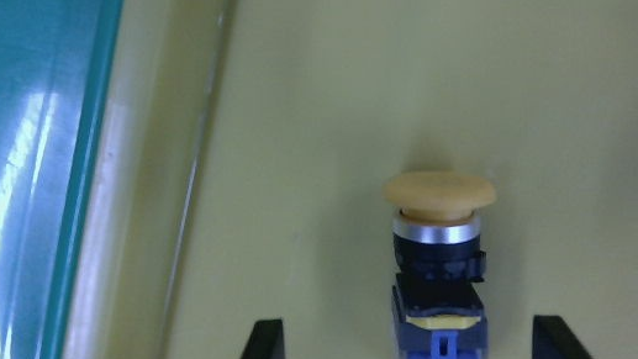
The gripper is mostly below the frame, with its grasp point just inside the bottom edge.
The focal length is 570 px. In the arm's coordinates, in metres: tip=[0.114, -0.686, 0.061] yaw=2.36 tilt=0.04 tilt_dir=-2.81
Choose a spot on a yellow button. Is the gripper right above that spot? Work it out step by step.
Yellow button: pixel (435, 297)
Going straight down, the gripper lands at: (401, 319)
Offset right in the picture ≈ 0.011 m
Offset up in the picture ≈ 0.006 m
Picture right, in the arm's axes = (cos(yaw), sin(yaw)) = (cos(2.36), sin(2.36)) = (-0.710, 0.704)
Picture up, in the arm's axes = (-sin(yaw), cos(yaw)) = (-0.704, -0.710)
Move = offset right × picture right + offset up × picture up = 0.011 × (-0.710, 0.704) + 0.006 × (-0.704, -0.710) = (-0.012, 0.003) m
Goal = tip + move = (0.114, -0.686) + (-0.012, 0.003) = (0.102, -0.683) m
Length of the move = √((-0.012)² + 0.003²) = 0.012 m
Lined up (within 0.02 m)? 0.012 < 0.02, so yes
